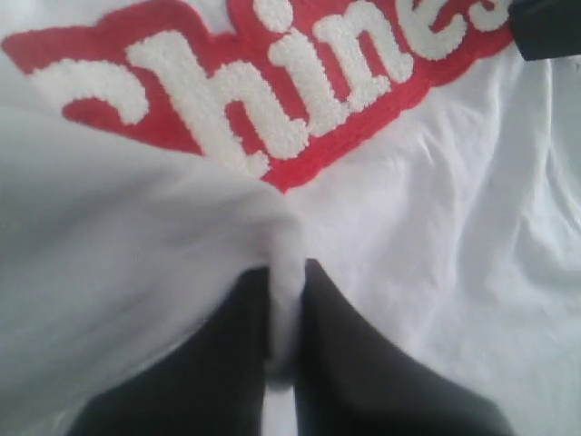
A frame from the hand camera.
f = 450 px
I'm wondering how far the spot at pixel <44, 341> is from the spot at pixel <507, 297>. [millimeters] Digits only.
222

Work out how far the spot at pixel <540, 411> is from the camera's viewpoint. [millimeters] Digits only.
255

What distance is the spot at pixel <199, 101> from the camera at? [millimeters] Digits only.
165

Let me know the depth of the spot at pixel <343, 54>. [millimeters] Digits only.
199

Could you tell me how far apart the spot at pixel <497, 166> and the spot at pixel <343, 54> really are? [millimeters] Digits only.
110

